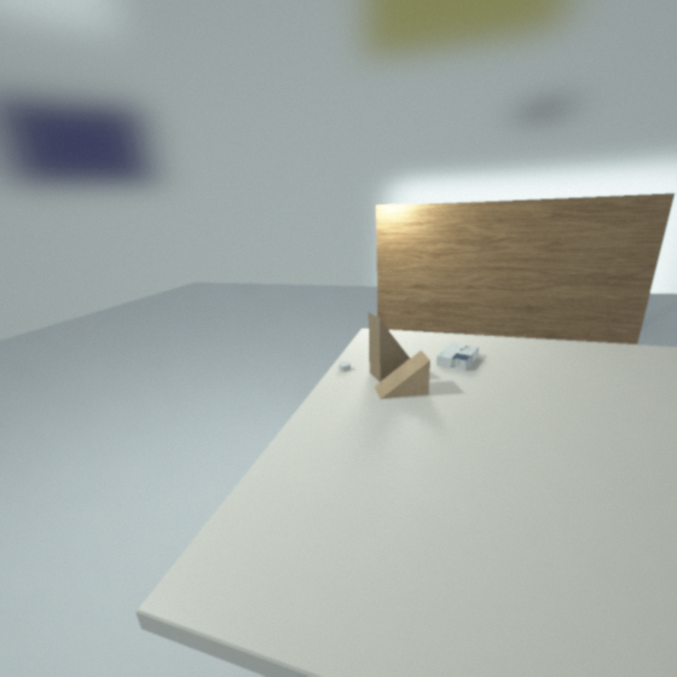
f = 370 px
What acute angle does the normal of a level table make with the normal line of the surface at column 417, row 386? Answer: 90°
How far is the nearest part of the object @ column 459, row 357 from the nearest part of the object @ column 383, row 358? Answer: 5.8 cm
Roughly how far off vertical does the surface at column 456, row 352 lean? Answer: 89°
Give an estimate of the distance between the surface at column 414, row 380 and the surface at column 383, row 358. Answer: 9.4 cm
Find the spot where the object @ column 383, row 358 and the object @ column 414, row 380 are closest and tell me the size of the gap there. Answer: 1.9 cm
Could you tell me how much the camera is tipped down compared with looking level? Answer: 20°
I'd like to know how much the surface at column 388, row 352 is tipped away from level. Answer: 90°
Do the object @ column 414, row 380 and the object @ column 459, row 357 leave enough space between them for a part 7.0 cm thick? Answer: yes
